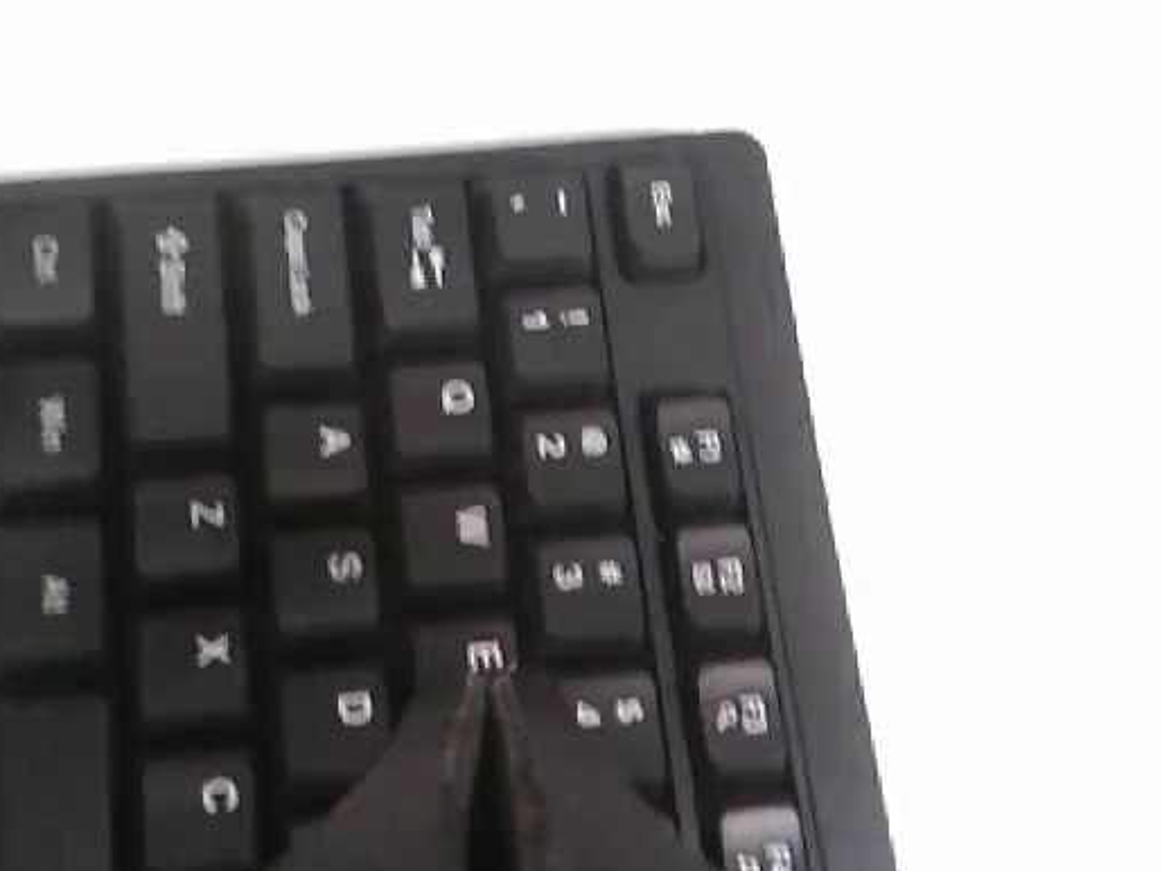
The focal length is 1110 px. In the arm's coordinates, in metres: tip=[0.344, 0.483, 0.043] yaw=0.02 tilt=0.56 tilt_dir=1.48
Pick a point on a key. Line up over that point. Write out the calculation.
Key: at (39, 407)
Going straight down, the gripper lands at: (461, 789)
Offset right in the picture: about -0.061 m
Offset up in the picture: about 0.052 m
Picture right, in the arm's axes = (cos(yaw), sin(yaw)) = (cos(0.02), sin(0.02)) = (1.000, 0.020)
Picture up, in the arm's axes = (-sin(yaw), cos(yaw)) = (-0.020, 1.000)
Move = offset right * picture right + offset up * picture up = -0.061 * (1.000, 0.020) + 0.052 * (-0.020, 1.000) = (-0.062, 0.051) m
Goal = tip + move = (0.344, 0.483) + (-0.062, 0.051) = (0.282, 0.534) m
Length of the move = sqrt((-0.062)^2 + 0.051^2) = 0.080 m
Lined up before the move (within 0.02 m)? 0.080 >= 0.02, so no
